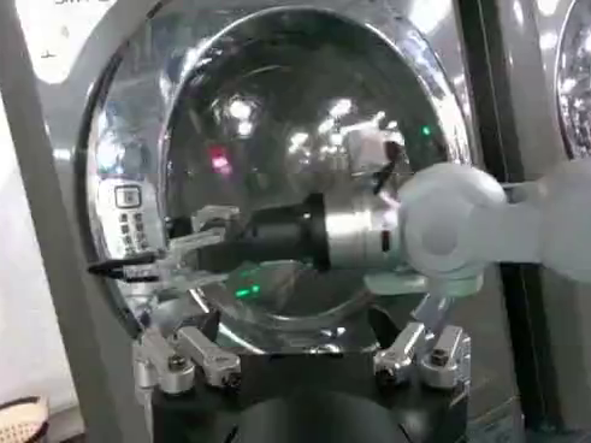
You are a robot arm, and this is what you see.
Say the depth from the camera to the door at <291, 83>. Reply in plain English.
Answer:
Around 56.1 cm.
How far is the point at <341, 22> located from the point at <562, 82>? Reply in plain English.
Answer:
Approximately 45.5 cm.
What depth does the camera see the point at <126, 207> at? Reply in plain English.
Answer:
Approximately 43.8 cm.
